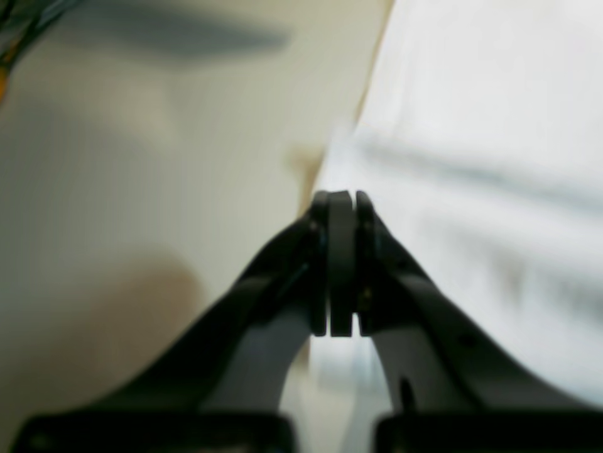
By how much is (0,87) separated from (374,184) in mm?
417

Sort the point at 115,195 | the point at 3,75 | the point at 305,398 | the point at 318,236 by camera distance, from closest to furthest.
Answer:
the point at 318,236 → the point at 305,398 → the point at 115,195 → the point at 3,75

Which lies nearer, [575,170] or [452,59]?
[575,170]

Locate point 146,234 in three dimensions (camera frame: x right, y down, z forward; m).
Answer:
(-0.107, 0.006, 0.251)

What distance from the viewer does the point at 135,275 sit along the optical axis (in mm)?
233

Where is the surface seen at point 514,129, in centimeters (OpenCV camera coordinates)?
(17.6, -8.0, 26.5)

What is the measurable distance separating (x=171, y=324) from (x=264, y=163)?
0.434 feet

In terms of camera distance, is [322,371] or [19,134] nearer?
[322,371]

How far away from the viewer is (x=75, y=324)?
222mm

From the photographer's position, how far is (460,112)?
288 mm

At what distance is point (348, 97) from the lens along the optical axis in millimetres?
304

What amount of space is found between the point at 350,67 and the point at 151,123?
191 mm

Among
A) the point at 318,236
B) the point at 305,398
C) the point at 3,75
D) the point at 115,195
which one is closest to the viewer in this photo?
the point at 318,236

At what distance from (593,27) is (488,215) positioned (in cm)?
30.7

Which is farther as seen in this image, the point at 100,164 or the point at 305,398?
the point at 100,164

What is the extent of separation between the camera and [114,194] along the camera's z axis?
0.278 metres

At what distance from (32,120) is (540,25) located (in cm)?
53.5

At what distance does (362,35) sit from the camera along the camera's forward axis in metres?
0.358

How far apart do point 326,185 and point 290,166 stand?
0.113 ft

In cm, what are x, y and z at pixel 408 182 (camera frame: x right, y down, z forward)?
(8.0, -3.3, 24.8)

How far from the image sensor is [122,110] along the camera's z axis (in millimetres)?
336

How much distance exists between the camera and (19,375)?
211 mm

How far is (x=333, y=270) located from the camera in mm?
97
